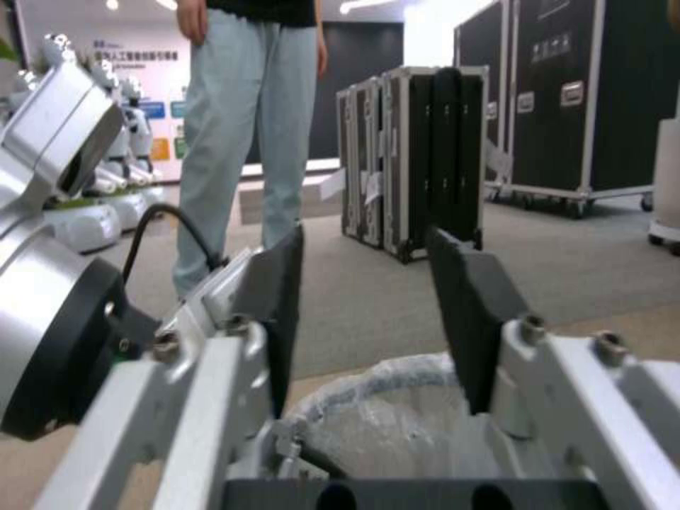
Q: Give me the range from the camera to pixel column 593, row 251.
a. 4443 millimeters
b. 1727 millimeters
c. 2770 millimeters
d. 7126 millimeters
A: b. 1727 millimeters
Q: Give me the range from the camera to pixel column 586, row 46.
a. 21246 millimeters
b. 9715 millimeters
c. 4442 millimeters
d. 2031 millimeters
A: d. 2031 millimeters
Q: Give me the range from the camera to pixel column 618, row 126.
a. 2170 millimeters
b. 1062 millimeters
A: a. 2170 millimeters
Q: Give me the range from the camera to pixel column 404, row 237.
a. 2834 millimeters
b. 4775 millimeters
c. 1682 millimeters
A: c. 1682 millimeters
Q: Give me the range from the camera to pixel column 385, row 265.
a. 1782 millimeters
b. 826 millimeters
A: a. 1782 millimeters
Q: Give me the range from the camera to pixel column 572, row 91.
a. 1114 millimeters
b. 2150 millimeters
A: b. 2150 millimeters
